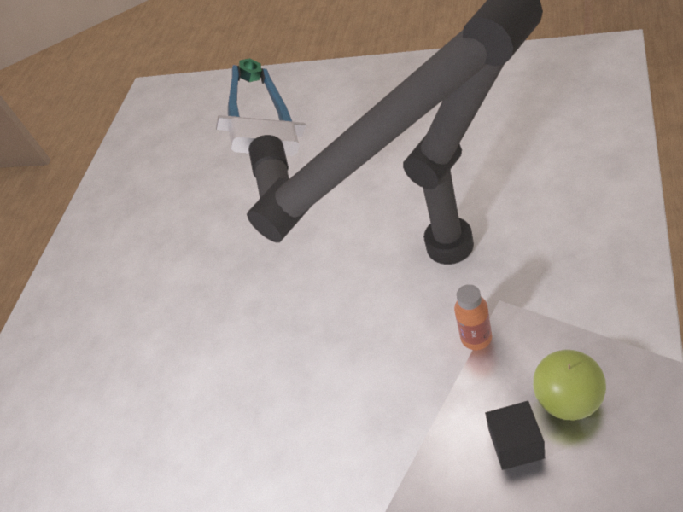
Of pixel (12,317) and the bottle @ (472,317), the camera is farther from pixel (12,317).
From where the picture was taken, the nut @ (250,70) is about 40.2 in away.
As the crow flies, the bottle @ (472,317) to pixel (470,51) is 13.7 in.
